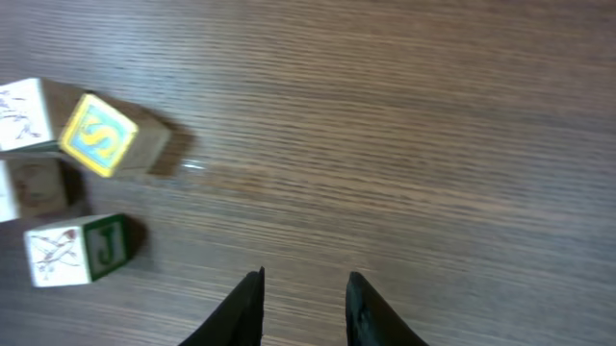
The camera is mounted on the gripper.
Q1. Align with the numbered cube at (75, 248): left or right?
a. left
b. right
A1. a.

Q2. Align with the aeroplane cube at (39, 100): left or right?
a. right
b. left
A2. b.

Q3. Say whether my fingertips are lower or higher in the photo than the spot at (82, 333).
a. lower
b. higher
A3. b.

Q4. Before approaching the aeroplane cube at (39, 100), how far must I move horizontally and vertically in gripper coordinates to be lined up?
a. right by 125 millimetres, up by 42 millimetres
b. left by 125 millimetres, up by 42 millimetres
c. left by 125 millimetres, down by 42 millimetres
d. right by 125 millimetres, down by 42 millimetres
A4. b.

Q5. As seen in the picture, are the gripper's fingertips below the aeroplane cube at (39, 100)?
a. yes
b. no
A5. a.

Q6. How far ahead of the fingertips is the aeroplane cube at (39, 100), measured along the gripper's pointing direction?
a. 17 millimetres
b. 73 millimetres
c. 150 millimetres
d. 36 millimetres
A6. b.

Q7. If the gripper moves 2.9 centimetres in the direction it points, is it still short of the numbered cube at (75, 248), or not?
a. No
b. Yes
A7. b.

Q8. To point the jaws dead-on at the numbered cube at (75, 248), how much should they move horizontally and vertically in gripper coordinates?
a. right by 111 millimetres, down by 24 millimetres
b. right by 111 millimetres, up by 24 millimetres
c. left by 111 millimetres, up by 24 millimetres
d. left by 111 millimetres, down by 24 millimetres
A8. d.

